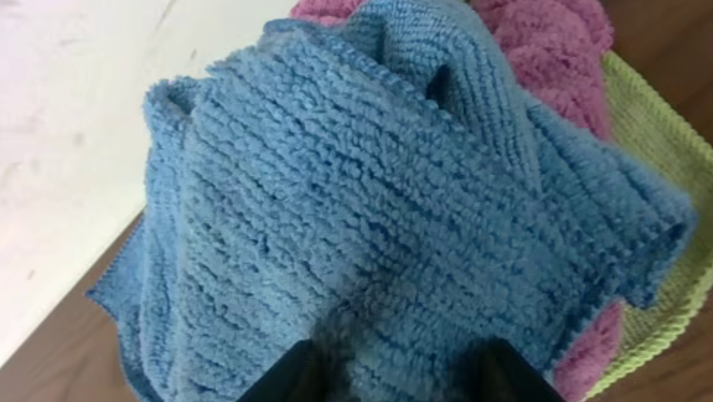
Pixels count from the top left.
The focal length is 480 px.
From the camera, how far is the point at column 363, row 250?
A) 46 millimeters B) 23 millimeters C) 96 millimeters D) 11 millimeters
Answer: C) 96 millimeters
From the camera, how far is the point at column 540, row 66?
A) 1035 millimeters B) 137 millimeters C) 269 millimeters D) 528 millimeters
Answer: B) 137 millimeters
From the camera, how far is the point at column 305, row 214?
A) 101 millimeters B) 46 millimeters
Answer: A) 101 millimeters
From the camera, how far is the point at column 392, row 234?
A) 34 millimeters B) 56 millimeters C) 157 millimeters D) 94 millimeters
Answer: D) 94 millimeters
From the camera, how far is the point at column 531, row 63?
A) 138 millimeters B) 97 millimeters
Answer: A) 138 millimeters
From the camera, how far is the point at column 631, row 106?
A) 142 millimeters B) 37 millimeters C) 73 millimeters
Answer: A) 142 millimeters
